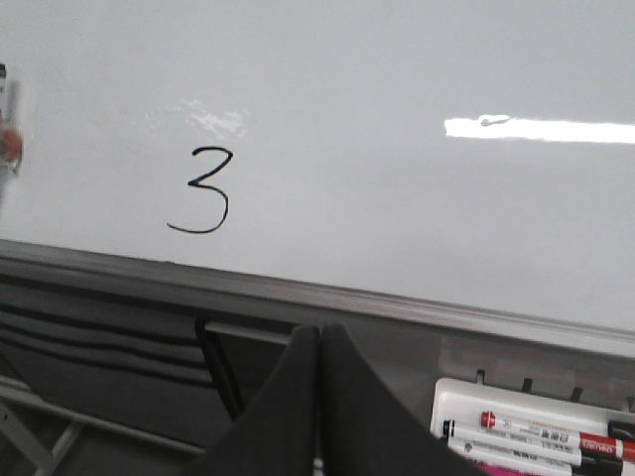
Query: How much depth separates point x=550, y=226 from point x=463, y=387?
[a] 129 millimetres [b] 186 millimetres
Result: a
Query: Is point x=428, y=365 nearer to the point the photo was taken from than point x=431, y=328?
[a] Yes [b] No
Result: b
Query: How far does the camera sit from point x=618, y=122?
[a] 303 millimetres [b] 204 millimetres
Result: a
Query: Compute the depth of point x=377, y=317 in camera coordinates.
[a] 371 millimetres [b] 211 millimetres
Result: a
